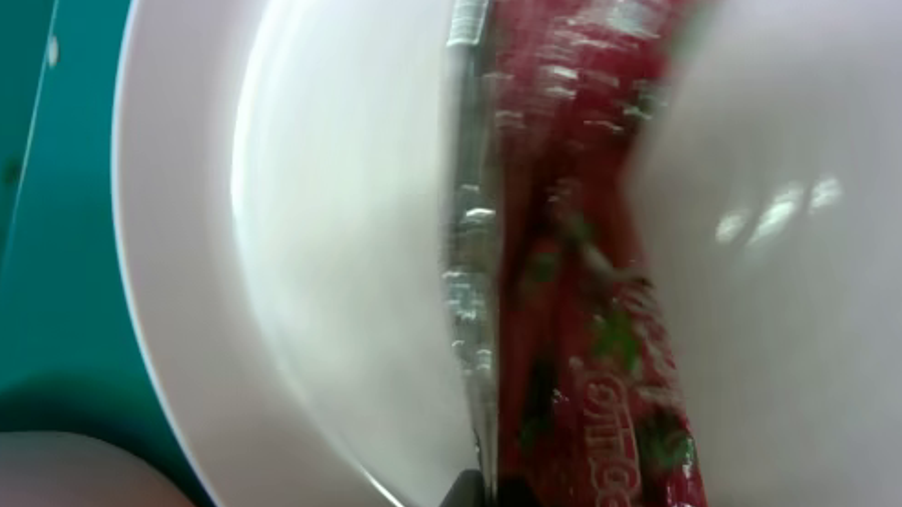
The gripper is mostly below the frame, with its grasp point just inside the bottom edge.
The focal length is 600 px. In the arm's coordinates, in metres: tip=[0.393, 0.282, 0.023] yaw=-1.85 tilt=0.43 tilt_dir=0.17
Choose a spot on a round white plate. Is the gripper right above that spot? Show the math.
Round white plate: at (859, 187)
Going straight down, the gripper lands at: (511, 459)
Offset right in the picture ≈ 0.059 m
Offset up in the picture ≈ 0.051 m
Picture right, in the arm's axes = (cos(yaw), sin(yaw)) = (cos(-1.85), sin(-1.85)) = (-0.276, -0.961)
Picture up, in the arm's axes = (-sin(yaw), cos(yaw)) = (0.961, -0.276)
Move = offset right · picture right + offset up · picture up = 0.059 · (-0.276, -0.961) + 0.051 · (0.961, -0.276) = (0.033, -0.071) m
Goal = tip + move = (0.393, 0.282) + (0.033, -0.071) = (0.426, 0.211) m
Distance to move = √(0.033² + (-0.071)²) = 0.078 m
Lined up (within 0.02 m)? 0.078 ≥ 0.02, so no
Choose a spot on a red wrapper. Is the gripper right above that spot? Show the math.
Red wrapper: at (595, 432)
Going straight down, the gripper lands at: (511, 459)
Offset right in the picture ≈ 0.016 m
Offset up in the picture ≈ 0.009 m
Picture right, in the arm's axes = (cos(yaw), sin(yaw)) = (cos(-1.85), sin(-1.85)) = (-0.276, -0.961)
Picture up, in the arm's axes = (-sin(yaw), cos(yaw)) = (0.961, -0.276)
Move = offset right · picture right + offset up · picture up = 0.016 · (-0.276, -0.961) + 0.009 · (0.961, -0.276) = (0.004, -0.018) m
Goal = tip + move = (0.393, 0.282) + (0.004, -0.018) = (0.397, 0.264) m
Distance to move = √(0.004² + (-0.018)²) = 0.018 m
Lined up (within 0.02 m)? 0.018 < 0.02, so yes
